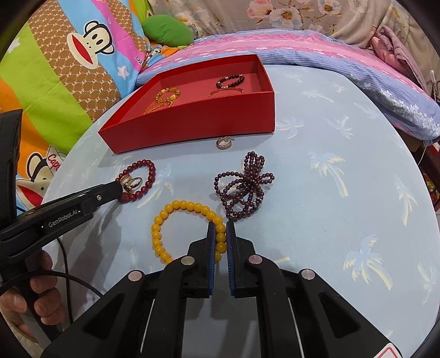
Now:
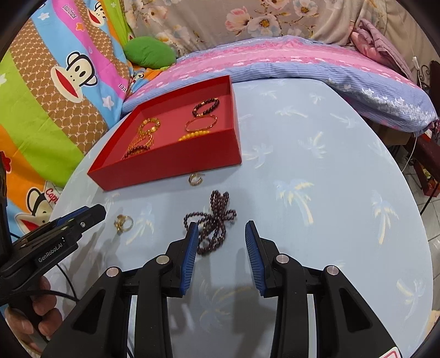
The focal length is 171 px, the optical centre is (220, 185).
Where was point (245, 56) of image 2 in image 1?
[267, 42]
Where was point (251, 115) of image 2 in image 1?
[278, 93]
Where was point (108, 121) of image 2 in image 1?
[121, 91]
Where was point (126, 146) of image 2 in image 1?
[142, 112]
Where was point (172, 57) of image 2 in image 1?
[190, 37]
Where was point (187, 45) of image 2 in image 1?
[206, 27]
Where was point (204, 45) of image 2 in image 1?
[223, 29]
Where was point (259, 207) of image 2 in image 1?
[295, 174]
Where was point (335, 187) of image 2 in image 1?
[363, 166]
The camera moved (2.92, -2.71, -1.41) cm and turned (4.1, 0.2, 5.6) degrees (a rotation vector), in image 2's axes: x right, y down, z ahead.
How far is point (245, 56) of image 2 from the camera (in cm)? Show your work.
Match in image 1: (267, 42)
Lens distortion: too large to triangulate
Depth ≈ 54.1 cm
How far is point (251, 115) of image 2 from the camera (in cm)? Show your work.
Match in image 1: (278, 93)
Lens distortion: too large to triangulate
Depth ≈ 26.9 cm
